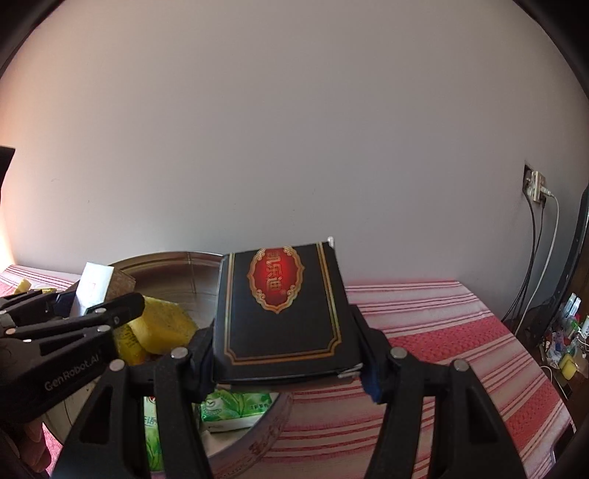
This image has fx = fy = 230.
What depth would a depth sensor at the camera report for the striped cloth located at (x=460, y=332)? Answer N/A if you can't see it. 23.1 cm
Find a plain pale wall. Give the pixel, then the depth in centimeters. Answer N/A if you can't see it. (x=295, y=129), 24.7 cm
In three-dimensional space, how far apart are point (x=441, y=352) and point (x=449, y=249)? 20.3 cm
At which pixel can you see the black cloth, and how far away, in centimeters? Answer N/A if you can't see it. N/A
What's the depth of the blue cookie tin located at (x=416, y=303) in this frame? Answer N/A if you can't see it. N/A
What's the range from the camera to the black box? Answer N/A if you can't see it. 8.8 cm
